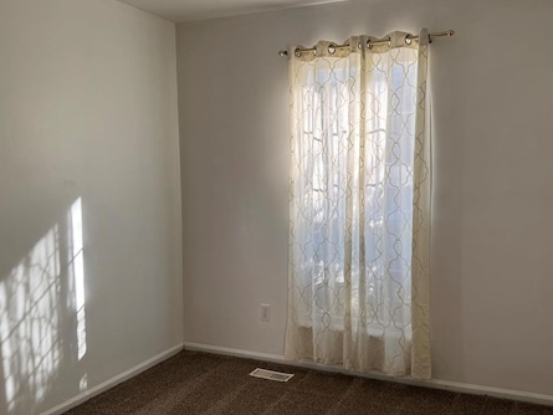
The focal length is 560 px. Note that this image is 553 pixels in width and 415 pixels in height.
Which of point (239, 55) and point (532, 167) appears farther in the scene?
point (239, 55)

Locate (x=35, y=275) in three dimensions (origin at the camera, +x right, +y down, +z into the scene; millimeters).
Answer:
(-1304, 367, 3025)

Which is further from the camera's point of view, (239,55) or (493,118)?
(239,55)

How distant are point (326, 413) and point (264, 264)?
46.6 inches

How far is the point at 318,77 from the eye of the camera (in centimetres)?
362

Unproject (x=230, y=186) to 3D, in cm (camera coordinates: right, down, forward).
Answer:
(-33, -15, 403)

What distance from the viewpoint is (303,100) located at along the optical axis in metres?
3.66

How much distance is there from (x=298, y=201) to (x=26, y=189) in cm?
165

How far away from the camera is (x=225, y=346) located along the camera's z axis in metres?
4.17

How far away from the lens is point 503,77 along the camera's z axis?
3190 millimetres

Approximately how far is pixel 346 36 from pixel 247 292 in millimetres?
1896

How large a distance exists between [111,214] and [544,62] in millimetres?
2731

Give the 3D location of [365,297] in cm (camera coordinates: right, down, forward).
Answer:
(57, 57, 353)

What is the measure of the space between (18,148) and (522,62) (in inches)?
110

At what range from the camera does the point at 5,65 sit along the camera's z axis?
2.84m

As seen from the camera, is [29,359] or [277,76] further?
[277,76]

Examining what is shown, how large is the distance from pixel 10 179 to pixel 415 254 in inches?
90.6

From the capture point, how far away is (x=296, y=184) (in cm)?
370

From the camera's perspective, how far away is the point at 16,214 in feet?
9.60

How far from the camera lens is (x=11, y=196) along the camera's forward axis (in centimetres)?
289

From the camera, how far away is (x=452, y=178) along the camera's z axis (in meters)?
3.34
